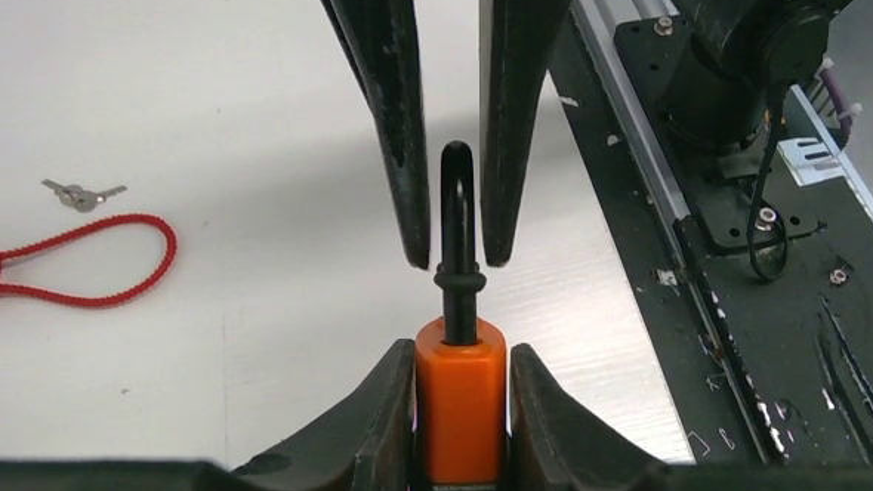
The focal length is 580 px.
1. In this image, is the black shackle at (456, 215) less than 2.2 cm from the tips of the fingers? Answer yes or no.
No.
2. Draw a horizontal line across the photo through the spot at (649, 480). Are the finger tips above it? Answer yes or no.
Yes.
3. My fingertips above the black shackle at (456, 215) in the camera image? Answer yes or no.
No.
